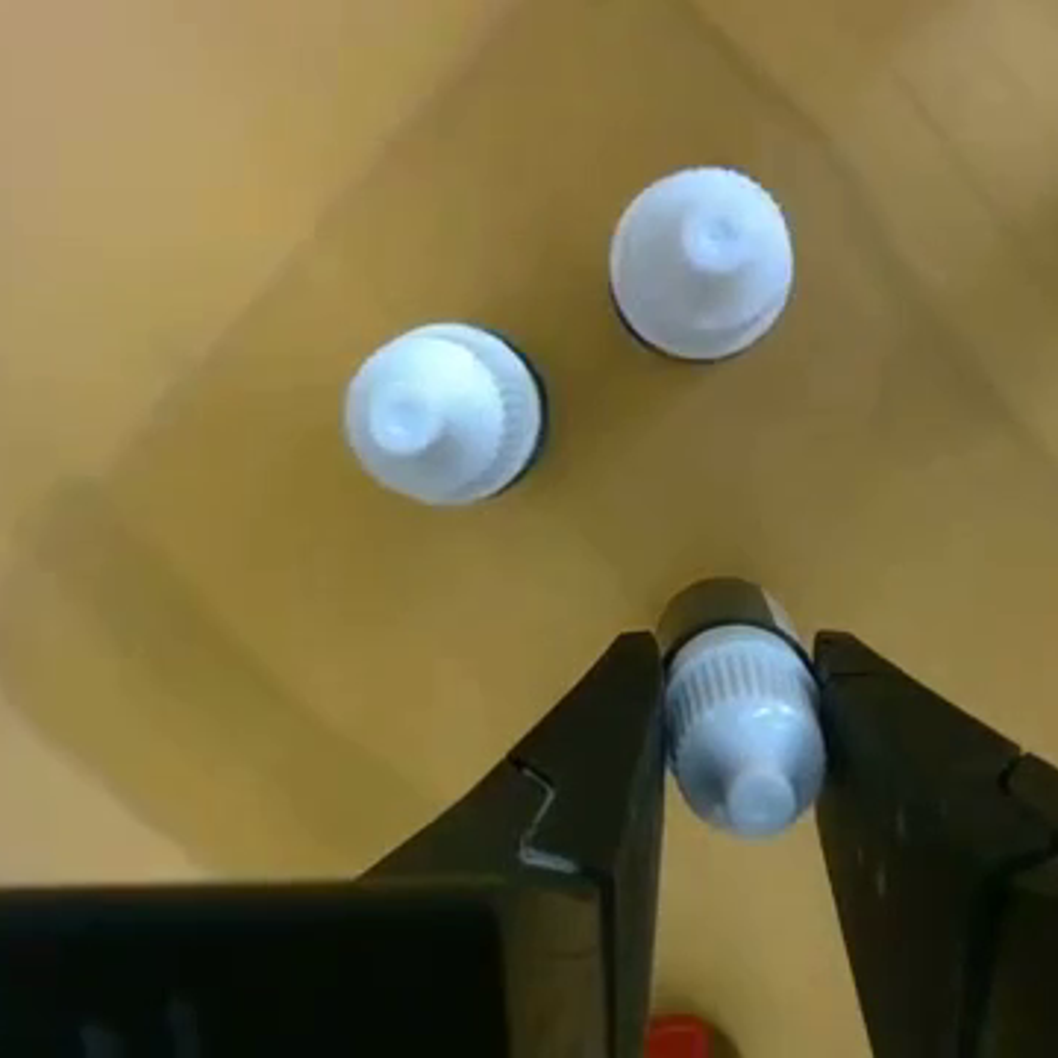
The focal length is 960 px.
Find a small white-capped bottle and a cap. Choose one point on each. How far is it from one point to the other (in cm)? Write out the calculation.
Small white-capped bottle: pixel (742, 689), depth ≈ 9.0 cm
Cap: pixel (703, 236), depth ≈ 8.1 cm
Gap in the image plane ≈ 4.0 cm
Depth gap = 9.0 - 8.1 = 0.9 cm
Straight-line distance = √(gap in the image plane² + depth gap²) = √(4.0² + 0.9²) = 4.1 cm
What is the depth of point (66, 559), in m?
0.126
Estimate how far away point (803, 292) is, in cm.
12.5
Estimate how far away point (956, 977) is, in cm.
7.2
